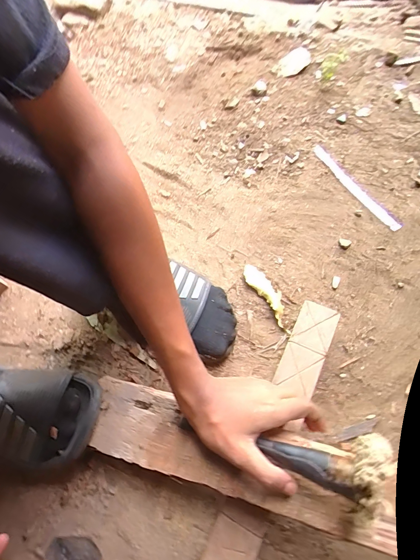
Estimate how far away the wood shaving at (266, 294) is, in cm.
47.1
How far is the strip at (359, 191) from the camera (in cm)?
55.8
